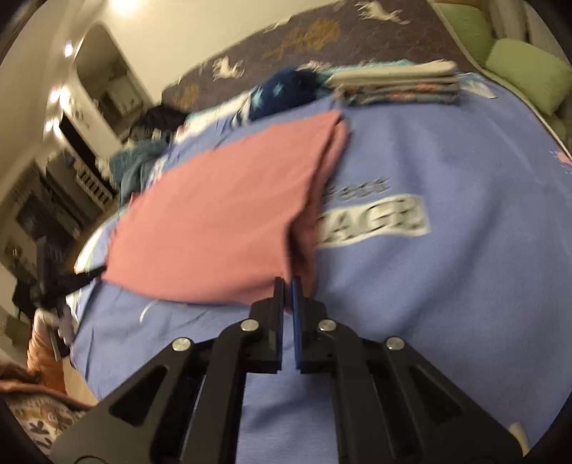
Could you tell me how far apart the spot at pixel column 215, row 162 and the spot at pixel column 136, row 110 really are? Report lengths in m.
roughly 4.378 metres
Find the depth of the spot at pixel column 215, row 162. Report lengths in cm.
roughly 31.7 centimetres
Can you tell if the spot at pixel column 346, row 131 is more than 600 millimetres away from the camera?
no
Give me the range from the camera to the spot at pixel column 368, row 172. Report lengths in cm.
roughly 18.8 centimetres
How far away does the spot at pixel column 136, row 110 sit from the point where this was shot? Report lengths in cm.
roughly 301.0 centimetres
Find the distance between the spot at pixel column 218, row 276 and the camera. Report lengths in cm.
roughly 16.5 centimetres
